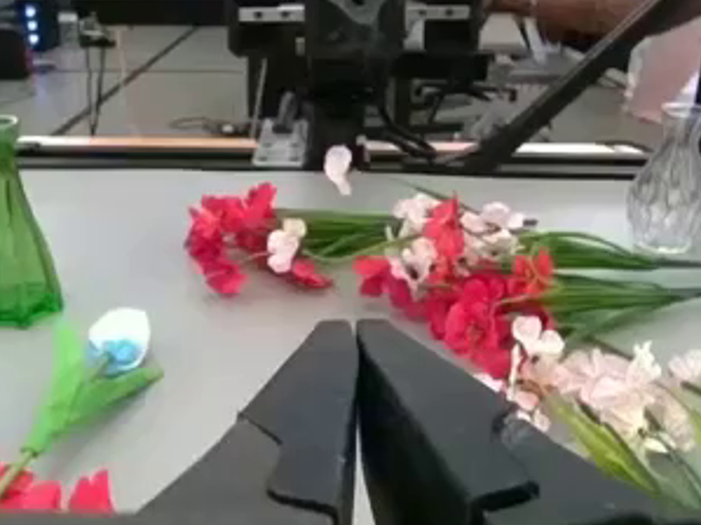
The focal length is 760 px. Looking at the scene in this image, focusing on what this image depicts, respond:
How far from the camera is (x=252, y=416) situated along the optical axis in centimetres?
7.6

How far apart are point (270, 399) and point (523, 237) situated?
0.442 metres

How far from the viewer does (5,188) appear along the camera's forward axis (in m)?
0.458

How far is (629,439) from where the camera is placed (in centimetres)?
35.0

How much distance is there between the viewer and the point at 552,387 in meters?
0.391

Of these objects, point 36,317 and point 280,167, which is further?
point 280,167

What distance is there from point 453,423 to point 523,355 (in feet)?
1.146

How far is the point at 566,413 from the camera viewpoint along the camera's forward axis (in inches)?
14.67

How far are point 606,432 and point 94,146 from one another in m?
0.645

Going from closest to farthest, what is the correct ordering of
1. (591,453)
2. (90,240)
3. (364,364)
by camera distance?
(364,364) < (591,453) < (90,240)

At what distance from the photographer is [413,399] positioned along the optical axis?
0.082m

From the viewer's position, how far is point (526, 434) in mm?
73

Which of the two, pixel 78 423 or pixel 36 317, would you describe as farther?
pixel 36 317

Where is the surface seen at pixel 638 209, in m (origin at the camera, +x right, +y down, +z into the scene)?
(0.232, -0.043, 0.637)

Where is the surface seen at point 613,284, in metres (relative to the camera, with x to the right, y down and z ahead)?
(0.172, 0.014, 0.520)

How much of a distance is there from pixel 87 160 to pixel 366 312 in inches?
17.13

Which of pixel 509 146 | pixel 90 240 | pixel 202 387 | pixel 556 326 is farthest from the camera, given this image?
pixel 509 146

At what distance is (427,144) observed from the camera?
809mm

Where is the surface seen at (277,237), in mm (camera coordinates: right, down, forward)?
(-50, -17, 517)

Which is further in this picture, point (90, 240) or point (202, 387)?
point (90, 240)

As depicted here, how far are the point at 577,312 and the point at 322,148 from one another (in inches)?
13.55

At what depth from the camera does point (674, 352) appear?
482 mm
